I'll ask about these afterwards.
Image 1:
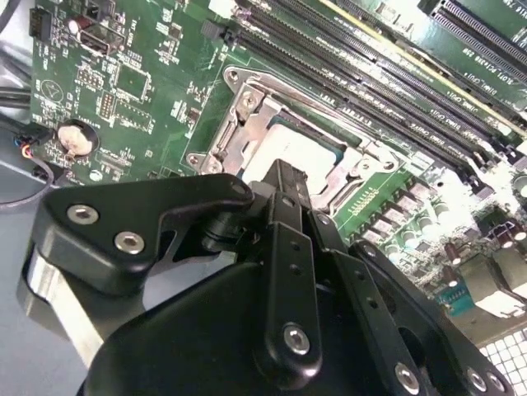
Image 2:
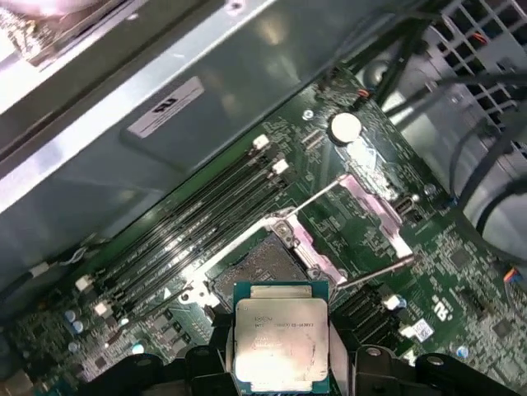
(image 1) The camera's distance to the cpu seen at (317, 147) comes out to 17.0 cm.
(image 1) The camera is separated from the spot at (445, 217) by 18.5 cm.
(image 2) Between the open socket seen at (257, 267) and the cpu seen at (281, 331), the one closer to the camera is the cpu.
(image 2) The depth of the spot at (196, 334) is 22.7 cm.
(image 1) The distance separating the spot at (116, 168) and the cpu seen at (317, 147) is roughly 12.7 cm.
